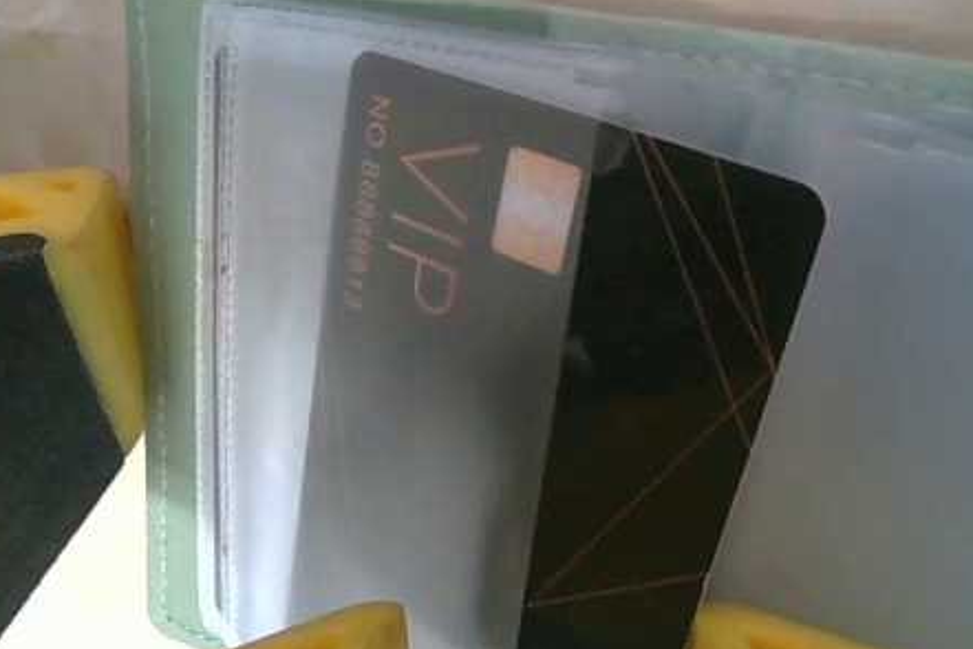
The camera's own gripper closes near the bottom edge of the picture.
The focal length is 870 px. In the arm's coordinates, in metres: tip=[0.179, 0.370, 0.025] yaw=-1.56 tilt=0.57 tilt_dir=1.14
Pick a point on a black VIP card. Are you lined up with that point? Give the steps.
Black VIP card: at (583, 442)
Spot straight below the gripper: (578, 610)
Offset right in the image ≈ 0.000 m
Offset up in the image ≈ 0.020 m
Image right, in the arm's axes = (cos(yaw), sin(yaw)) = (cos(-1.56), sin(-1.56)) = (0.011, -1.000)
Image up, in the arm's axes = (-sin(yaw), cos(yaw)) = (1.000, 0.011)
Move = offset right × image right + offset up × image up = 0.000 × (0.011, -1.000) + 0.020 × (1.000, 0.011) = (0.020, 0.000) m
New position = tip + move = (0.179, 0.370) + (0.020, 0.000) = (0.199, 0.370) m
Length of the move = √(0.020² + 0.000²) = 0.02000 m
Lined up (within 0.02 m)? 0.02000 ≥ 0.02, so no
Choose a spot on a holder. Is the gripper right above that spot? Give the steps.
Holder: at (166, 219)
Spot straight below the gripper: (578, 610)
Offset right in the image ≈ -0.064 m
Offset up in the image ≈ 0.042 m
Image right, in the arm's axes = (cos(yaw), sin(yaw)) = (cos(-1.56), sin(-1.56)) = (0.011, -1.000)
Image up, in the arm's axes = (-sin(yaw), cos(yaw)) = (1.000, 0.011)
Move = offset right × image right + offset up × image up = -0.064 × (0.011, -1.000) + 0.042 × (1.000, 0.011) = (0.041, 0.064) m
New position = tip + move = (0.179, 0.370) + (0.041, 0.064) = (0.220, 0.434) m
Length of the move = √(0.041² + 0.064²) = 0.076 m
Lined up (within 0.02 m)? 0.076 ≥ 0.02, so no
